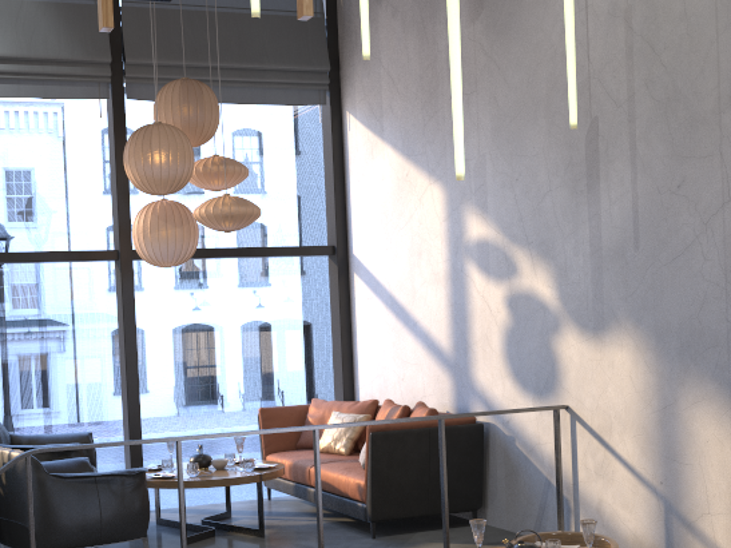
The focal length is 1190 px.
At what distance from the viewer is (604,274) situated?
6642 millimetres

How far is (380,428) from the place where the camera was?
24.6 ft

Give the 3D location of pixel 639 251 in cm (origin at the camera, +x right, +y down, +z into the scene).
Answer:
(145, -11, 636)

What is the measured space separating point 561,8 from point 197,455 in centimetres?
375

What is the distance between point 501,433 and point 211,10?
4.20 metres

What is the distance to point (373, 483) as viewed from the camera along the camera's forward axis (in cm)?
747

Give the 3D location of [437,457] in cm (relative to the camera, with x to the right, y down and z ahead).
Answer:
(47, 119, 765)

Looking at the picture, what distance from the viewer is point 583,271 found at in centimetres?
683

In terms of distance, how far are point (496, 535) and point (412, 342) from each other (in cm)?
184

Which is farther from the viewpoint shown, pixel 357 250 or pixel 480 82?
pixel 357 250

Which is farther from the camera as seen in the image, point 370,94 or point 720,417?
point 370,94

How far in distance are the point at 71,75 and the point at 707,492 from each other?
18.6ft

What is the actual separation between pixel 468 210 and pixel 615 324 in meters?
1.77

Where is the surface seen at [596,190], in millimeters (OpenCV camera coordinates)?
(1286, -461, 6702)

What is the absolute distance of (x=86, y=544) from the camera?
22.2ft

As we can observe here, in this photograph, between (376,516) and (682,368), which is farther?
(376,516)

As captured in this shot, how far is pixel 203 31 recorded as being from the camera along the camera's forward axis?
9483 millimetres

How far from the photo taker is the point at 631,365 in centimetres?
643

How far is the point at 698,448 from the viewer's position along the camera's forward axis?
19.5 ft

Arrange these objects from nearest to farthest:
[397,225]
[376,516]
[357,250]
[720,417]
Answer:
[720,417]
[376,516]
[397,225]
[357,250]

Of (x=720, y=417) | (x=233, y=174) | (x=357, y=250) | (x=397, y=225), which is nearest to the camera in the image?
(x=720, y=417)

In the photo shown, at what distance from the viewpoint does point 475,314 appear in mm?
7978

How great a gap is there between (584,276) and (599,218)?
13.8 inches
